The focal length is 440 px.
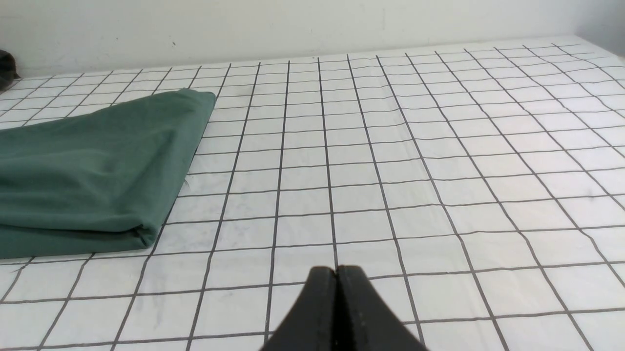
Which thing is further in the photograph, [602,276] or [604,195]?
[604,195]

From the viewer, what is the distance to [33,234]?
0.36m

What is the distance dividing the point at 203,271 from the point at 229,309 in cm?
4.5

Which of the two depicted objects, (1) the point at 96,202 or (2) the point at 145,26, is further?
(2) the point at 145,26

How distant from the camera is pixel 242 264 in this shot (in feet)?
1.11

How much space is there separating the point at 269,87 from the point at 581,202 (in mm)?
423

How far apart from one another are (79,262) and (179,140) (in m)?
0.15

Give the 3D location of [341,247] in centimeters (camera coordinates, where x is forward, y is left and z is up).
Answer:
(34.4, -1.5, -5.0)

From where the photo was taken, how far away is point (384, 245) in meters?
0.34

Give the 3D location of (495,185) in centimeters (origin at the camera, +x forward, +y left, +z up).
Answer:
(40.1, -15.6, -0.2)

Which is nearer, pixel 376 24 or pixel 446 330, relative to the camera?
pixel 446 330

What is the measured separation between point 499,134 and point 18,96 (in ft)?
2.21

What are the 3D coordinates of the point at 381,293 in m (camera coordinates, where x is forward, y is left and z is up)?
(0.305, -0.041, -0.076)

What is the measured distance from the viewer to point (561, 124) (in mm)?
485

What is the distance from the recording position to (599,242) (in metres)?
0.33

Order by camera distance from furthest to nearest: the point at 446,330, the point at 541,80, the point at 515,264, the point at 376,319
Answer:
the point at 541,80
the point at 515,264
the point at 446,330
the point at 376,319

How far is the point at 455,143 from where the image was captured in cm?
46.8

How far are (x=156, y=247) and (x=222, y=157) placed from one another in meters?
0.14

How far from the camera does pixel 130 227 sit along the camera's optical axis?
0.35 meters

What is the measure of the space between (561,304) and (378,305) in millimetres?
250

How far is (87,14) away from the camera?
692 mm

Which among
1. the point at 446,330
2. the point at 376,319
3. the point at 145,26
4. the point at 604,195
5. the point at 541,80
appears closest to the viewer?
the point at 376,319

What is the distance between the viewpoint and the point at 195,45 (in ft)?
2.38
